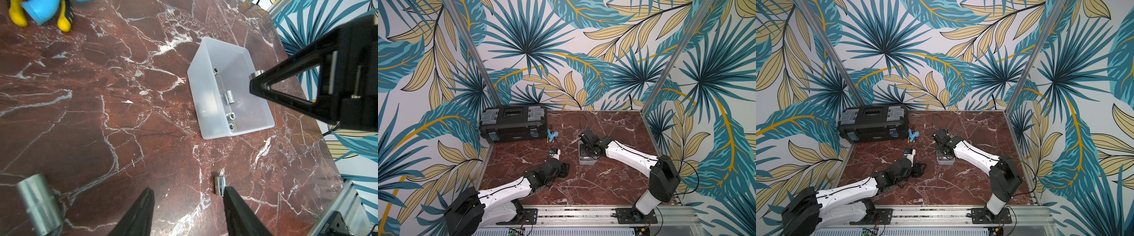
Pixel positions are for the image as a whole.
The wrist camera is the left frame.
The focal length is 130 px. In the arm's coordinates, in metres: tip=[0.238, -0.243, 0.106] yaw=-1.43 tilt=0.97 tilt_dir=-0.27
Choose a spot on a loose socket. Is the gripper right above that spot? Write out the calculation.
Loose socket: pixel (220, 186)
Where the gripper would land: (151, 184)
Error right in the picture ≈ 0.101 m
Error up in the picture ≈ -0.004 m
Picture right, in the arm's axes = (cos(yaw), sin(yaw)) = (cos(-1.43), sin(-1.43)) = (0.140, -0.990)
Picture up, in the arm's axes = (-sin(yaw), cos(yaw)) = (0.990, 0.140)
Move = error right × picture right + error up × picture up = 0.101 × (0.140, -0.990) + (-0.004) × (0.990, 0.140) = (0.010, -0.101) m
Goal = tip + move = (0.238, -0.243) + (0.010, -0.101) = (0.248, -0.344) m
Length of the move = √(0.010² + (-0.101)²) = 0.101 m
Lined up (within 0.02 m)? 0.101 ≥ 0.02, so no
